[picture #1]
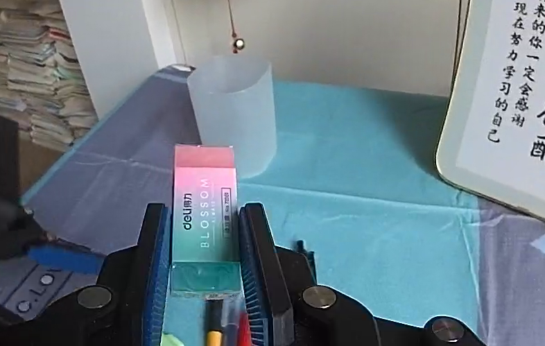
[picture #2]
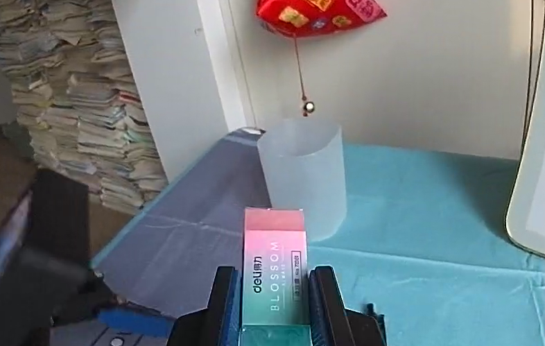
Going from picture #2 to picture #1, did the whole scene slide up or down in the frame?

up

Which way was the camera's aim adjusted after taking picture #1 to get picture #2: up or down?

up

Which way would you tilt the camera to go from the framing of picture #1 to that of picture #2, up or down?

up

